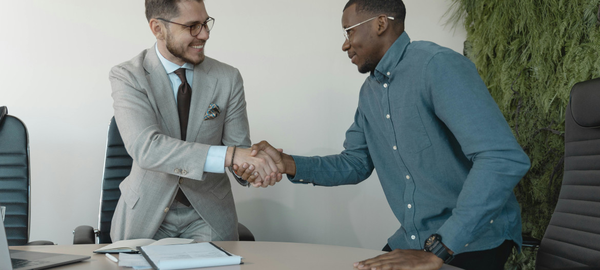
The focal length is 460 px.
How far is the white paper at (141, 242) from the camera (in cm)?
154.5
